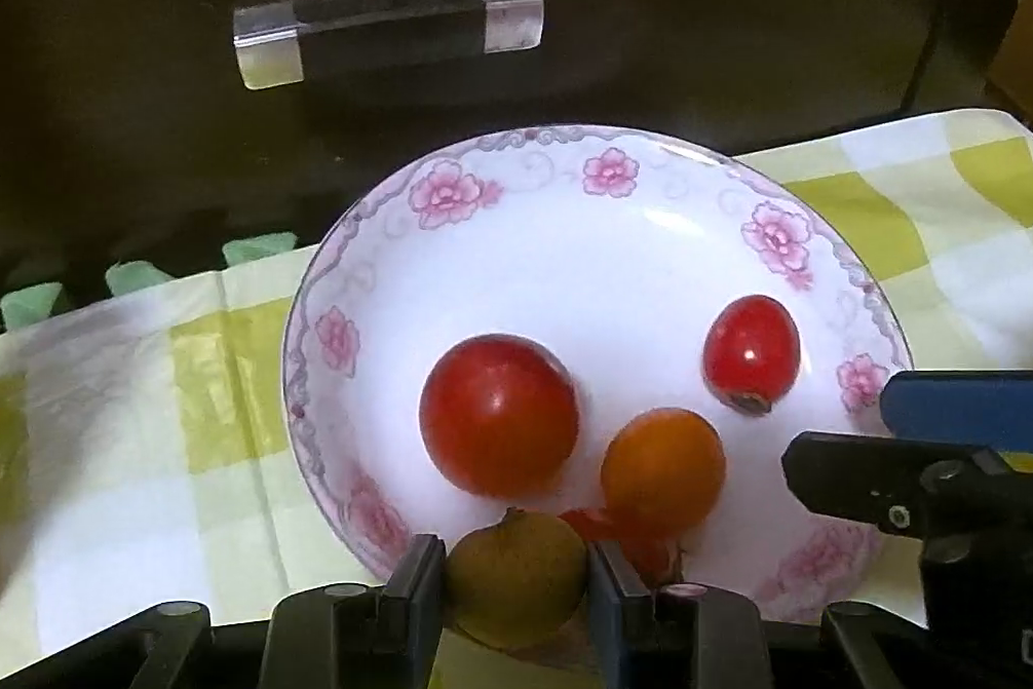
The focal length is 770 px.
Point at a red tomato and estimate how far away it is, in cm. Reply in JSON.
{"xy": [497, 400], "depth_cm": 19.0}
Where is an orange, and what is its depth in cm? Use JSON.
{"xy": [662, 465], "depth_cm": 19.4}
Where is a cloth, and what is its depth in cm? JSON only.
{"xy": [109, 452], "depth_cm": 22.0}
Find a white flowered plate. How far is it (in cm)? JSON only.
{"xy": [600, 242], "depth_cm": 26.6}
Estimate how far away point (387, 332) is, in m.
0.235
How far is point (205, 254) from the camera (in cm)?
27.0
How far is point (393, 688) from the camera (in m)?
0.106
